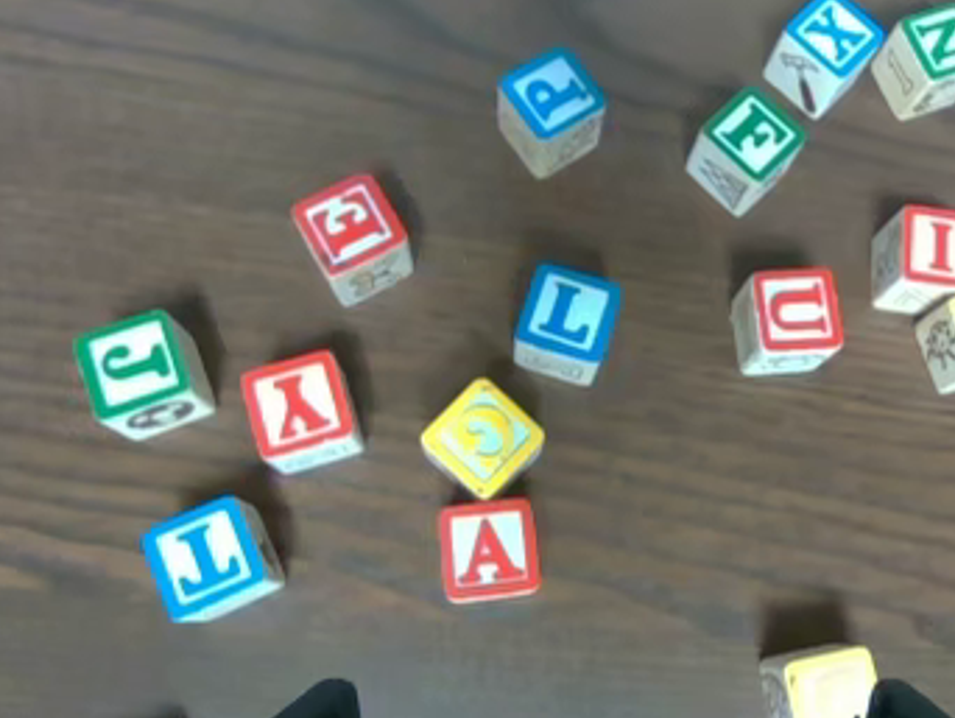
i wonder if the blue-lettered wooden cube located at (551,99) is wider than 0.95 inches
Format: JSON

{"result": true}

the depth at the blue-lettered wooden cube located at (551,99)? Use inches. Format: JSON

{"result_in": 12.9}

